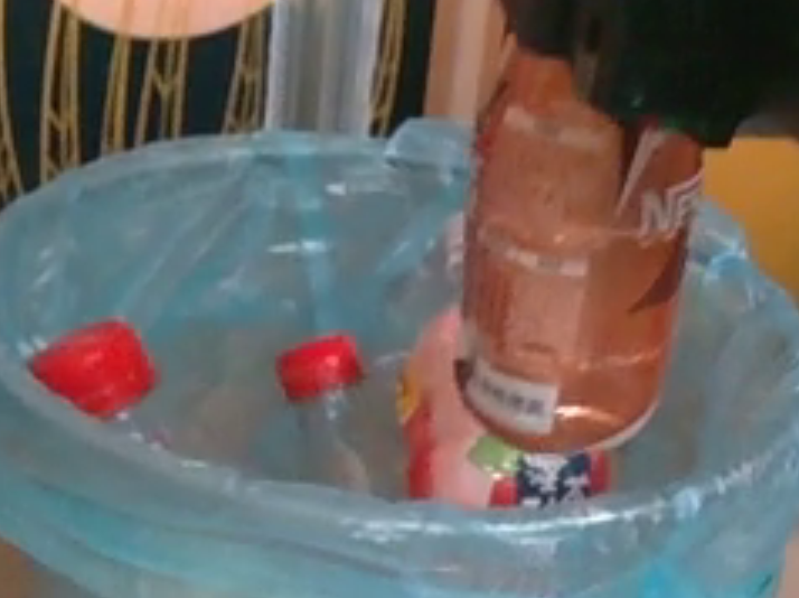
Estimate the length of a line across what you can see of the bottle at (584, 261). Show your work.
Actual size ≈ 5.0 cm
Opposite edges: (468, 241), (680, 278)
Apparent size = √((680 − 468)² + (278 − 241)²) = 215 px
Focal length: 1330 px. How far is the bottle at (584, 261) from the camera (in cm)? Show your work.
Distance = focal length × actual size / apparent size = 1330 × 5.0 / 215 = 30.9 cm
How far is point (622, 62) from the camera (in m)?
0.227
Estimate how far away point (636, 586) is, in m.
0.325
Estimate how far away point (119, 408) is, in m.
0.353
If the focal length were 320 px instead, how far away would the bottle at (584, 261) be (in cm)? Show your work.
Distance = focal length × actual size / apparent size = 320 × 5.0 / 215 = 7.4 cm
